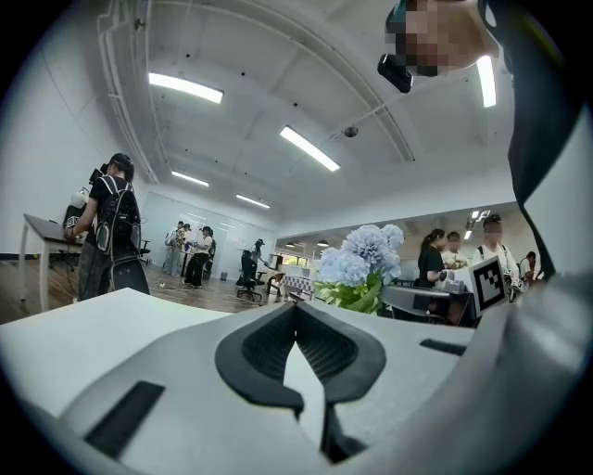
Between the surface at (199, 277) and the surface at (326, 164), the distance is 3.9 meters.
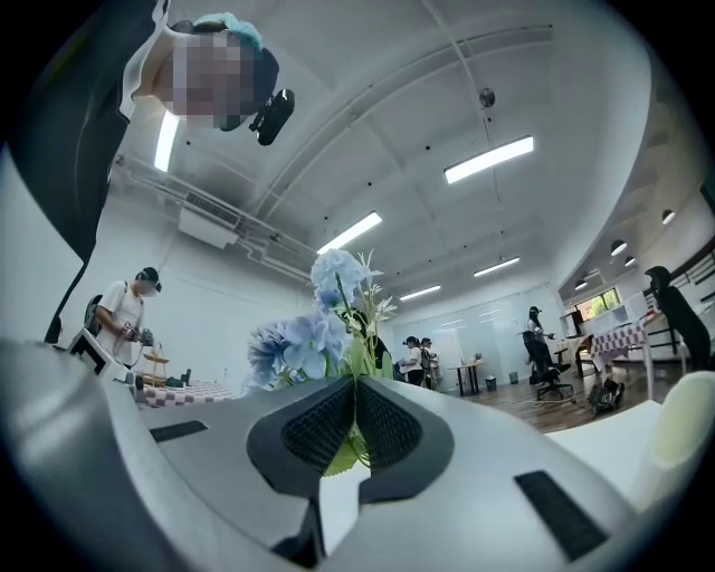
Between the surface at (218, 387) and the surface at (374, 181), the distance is 3.6 meters.
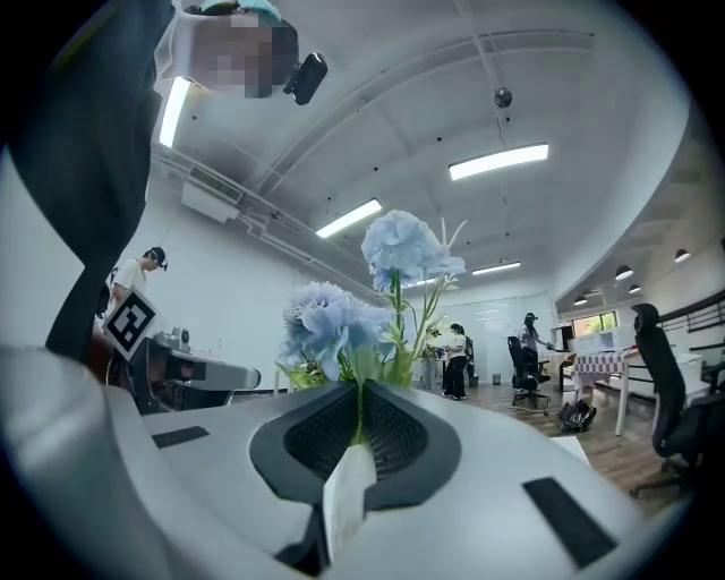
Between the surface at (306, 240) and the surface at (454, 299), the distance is 4.7 meters.
